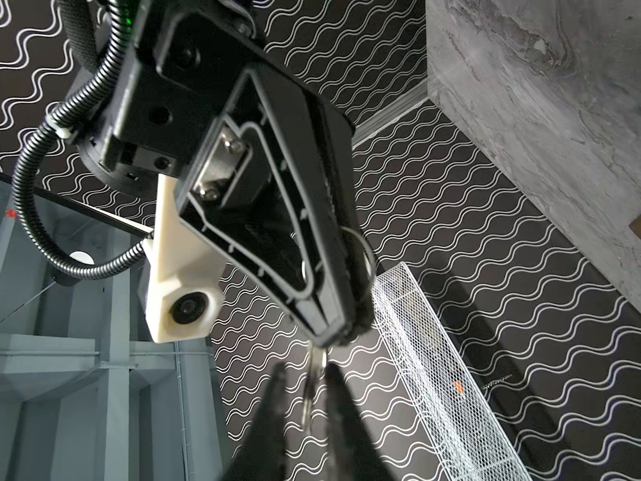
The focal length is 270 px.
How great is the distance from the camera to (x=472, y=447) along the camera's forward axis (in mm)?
501

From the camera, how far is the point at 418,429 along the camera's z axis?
2.018 feet

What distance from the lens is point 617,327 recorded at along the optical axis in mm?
542

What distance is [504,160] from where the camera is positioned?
624 mm

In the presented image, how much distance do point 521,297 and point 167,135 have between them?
72.7 cm

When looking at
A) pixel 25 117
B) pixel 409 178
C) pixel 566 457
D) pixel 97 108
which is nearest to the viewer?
pixel 97 108

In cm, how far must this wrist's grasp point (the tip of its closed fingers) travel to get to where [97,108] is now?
12.3

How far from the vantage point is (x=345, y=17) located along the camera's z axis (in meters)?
0.581

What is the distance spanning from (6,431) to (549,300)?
9.727 feet

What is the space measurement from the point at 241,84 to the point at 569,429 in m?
0.749

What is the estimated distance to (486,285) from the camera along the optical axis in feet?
2.112

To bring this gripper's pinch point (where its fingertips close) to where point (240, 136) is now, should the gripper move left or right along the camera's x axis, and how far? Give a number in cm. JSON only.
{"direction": "left", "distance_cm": 2.2}

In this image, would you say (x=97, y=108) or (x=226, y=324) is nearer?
(x=97, y=108)

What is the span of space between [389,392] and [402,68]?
80.2cm

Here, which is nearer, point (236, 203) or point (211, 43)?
point (211, 43)

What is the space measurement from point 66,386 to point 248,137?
278.4 cm

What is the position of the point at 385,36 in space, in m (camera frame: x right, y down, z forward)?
(0.163, -0.480, 0.659)

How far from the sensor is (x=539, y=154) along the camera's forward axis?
513 millimetres

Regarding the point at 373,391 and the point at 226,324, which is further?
the point at 226,324

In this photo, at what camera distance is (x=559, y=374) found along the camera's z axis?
55.7 centimetres

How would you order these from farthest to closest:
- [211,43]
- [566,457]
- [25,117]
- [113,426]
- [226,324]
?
[113,426] → [226,324] → [566,457] → [25,117] → [211,43]

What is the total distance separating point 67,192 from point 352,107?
78.0cm

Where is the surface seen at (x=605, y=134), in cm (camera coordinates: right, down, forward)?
(39.0, -13.7, 38.0)

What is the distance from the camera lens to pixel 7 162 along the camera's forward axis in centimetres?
51.7

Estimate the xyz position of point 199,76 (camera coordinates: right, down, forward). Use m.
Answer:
(-0.039, -0.049, 0.082)

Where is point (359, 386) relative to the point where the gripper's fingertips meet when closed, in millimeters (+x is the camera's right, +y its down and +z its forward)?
(98, 286, 587)

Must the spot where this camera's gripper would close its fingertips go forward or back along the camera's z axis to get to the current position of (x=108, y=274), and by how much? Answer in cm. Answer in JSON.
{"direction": "forward", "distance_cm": 5.9}
